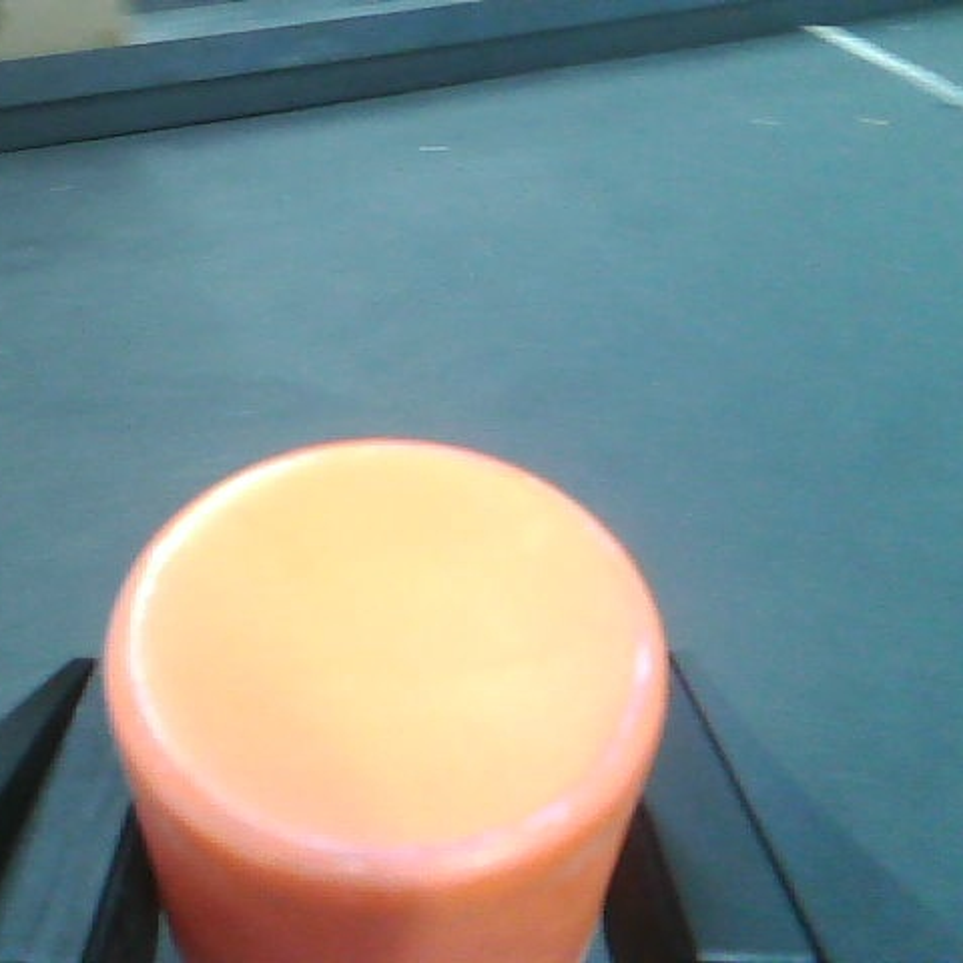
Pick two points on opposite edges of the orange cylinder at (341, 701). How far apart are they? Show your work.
Actual size ~ 4.6 cm
Opposite edges: (109, 701), (665, 701)
Size in the image = 665 - 109 = 556 px
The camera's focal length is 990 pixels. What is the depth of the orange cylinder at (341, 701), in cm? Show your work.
Depth = focal length * actual size / size in the image = 990 * 4.6 / 556 = 8.2 cm
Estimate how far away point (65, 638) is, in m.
0.482
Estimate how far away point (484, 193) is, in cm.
79.5
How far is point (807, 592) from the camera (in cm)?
49.9
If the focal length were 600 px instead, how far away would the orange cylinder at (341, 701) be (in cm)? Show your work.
Depth = focal length * actual size / size in the image = 600 * 4.6 / 556 = 5.0 cm
